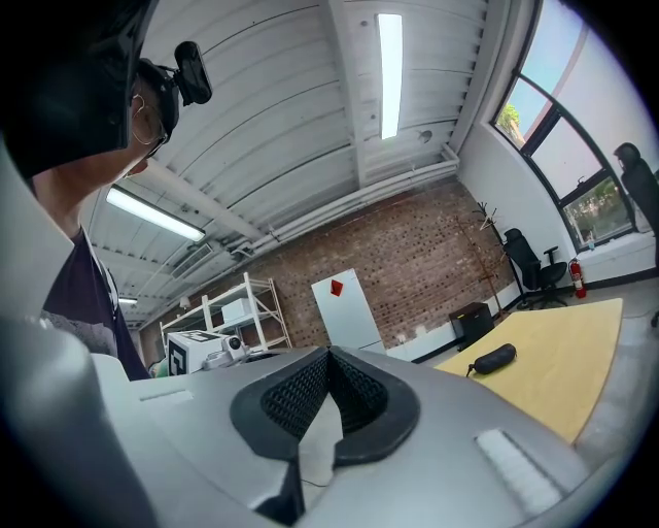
Q: For this image, determine the depth of the point at (x=438, y=271). A rough figure will do.
A: 203 cm.
Q: The point at (x=216, y=291): more than 100 cm from the lens or not?
A: Yes.
Q: How far is the point at (x=325, y=186) from where the picture was taken? A rough figure will do.
A: 220 cm.
Q: Which has the larger distance to the camera, the point at (x=314, y=197) or the point at (x=370, y=129)?
A: The point at (x=314, y=197).
Q: Where along the depth axis is the point at (x=235, y=146), counting from the camera? A rough figure will do.
A: 117 cm.
